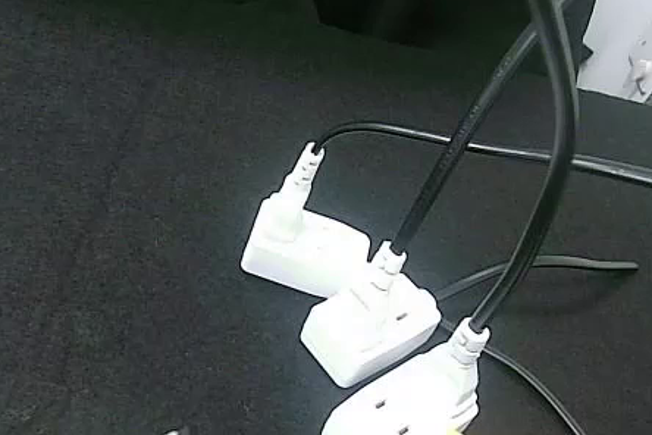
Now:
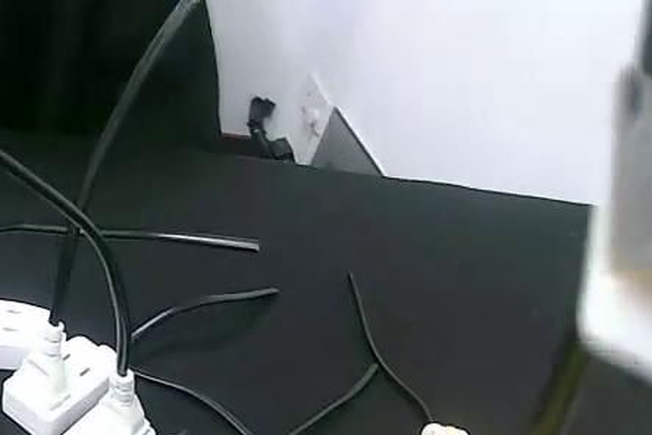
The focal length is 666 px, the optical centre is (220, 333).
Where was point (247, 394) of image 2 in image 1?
[589, 390]
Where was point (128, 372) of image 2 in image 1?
[484, 331]
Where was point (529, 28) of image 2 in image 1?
out of view
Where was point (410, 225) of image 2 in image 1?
out of view
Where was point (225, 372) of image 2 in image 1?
[563, 355]
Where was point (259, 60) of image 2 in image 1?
out of view
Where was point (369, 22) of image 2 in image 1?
out of view
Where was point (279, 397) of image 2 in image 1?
[631, 404]
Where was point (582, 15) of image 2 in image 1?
out of view
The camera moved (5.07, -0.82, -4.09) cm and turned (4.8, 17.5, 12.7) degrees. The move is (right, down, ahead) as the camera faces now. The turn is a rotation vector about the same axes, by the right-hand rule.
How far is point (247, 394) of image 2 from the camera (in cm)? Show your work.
In image 1: (589, 390)
Lens distortion: small
Corrected for the turn = (589, 390) rotated by (-4.8, -17.5, -12.7) degrees = (367, 384)
Parallax in x = 367 - 247 = 120 px
Pixels from centre = 367 - 220 = 147 px
Depth = (focal length × move right - pixels from centre × move ahead) / parallax = (666 × 5.07 - 147 × (-4.09)) / 120 = (3376.62 - (-601.23)) / 120 = 3977.85 / 120 = 33.1 cm
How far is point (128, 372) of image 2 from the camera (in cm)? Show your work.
In image 1: (484, 331)
Lens distortion: small
Corrected for the turn = (484, 331) rotated by (-4.8, -17.5, -12.7) degrees = (269, 353)
Parallax in x = 269 - 128 = 141 px
Pixels from centre = 269 - 220 = 49 px
Depth = (focal length × move right - pixels from centre × move ahead) / parallax = (666 × 5.07 - 49 × (-4.09)) / 141 = (3376.62 - (-200.41)) / 141 = 3577.03 / 141 = 25.4 cm
